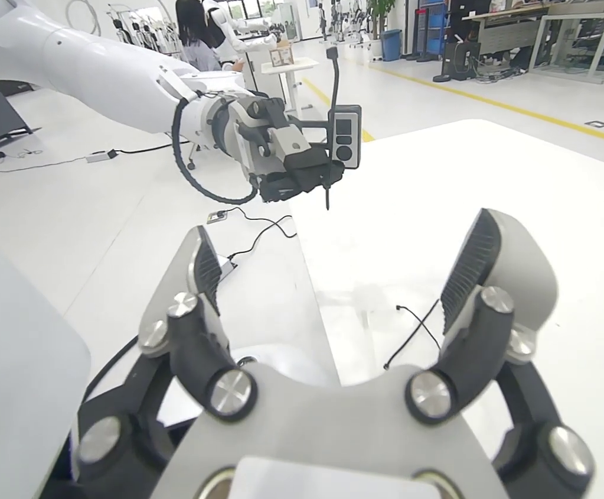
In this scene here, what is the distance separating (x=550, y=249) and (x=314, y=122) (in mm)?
350

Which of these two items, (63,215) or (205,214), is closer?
(205,214)

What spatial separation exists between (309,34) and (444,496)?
22.457ft

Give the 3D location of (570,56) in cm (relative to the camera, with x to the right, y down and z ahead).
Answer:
(359.2, -255.6, 271.4)

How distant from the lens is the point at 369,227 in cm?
42.4

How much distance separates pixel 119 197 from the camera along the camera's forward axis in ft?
7.616

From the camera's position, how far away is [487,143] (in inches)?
20.78

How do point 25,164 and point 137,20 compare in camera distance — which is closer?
point 25,164

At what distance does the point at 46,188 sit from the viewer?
2.759m

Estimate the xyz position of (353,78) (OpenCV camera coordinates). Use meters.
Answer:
(0.883, -2.901, 3.977)

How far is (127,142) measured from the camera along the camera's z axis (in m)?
3.462

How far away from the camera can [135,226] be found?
1.928 metres

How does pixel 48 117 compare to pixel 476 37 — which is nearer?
pixel 476 37

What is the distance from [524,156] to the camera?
466 millimetres

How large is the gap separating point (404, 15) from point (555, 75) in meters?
2.817

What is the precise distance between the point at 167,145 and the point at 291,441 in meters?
3.618

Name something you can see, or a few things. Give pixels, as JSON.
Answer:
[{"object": "zip tie", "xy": [333, 92]}]

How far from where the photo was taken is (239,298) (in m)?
1.278
